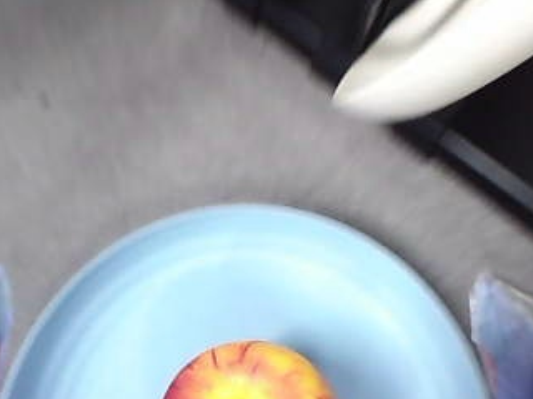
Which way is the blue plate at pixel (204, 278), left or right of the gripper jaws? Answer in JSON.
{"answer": "left"}
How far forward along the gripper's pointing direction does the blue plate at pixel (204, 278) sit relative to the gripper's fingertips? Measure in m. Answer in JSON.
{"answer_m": 0.184}
